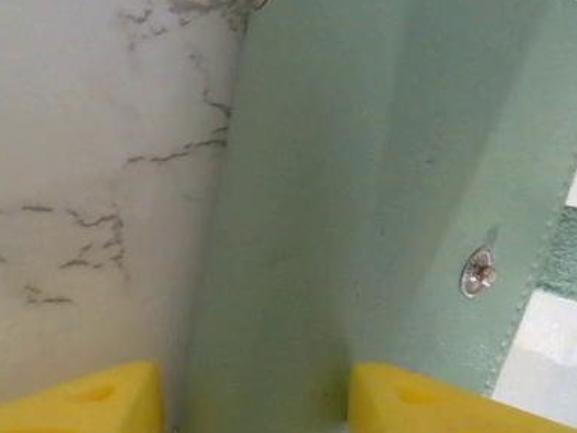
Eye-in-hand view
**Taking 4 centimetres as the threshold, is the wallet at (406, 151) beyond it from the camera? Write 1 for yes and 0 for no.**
1

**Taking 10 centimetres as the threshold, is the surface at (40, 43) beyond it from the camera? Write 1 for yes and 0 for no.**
0

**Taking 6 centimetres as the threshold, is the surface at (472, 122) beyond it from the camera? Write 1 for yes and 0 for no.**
1

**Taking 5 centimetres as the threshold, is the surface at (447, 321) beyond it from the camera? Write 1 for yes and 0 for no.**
1

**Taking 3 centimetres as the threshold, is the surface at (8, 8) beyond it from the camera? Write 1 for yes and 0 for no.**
1

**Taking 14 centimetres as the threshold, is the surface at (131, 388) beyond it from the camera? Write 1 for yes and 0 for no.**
0

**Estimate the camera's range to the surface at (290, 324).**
8.8 centimetres

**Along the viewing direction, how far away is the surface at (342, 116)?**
8.3 centimetres

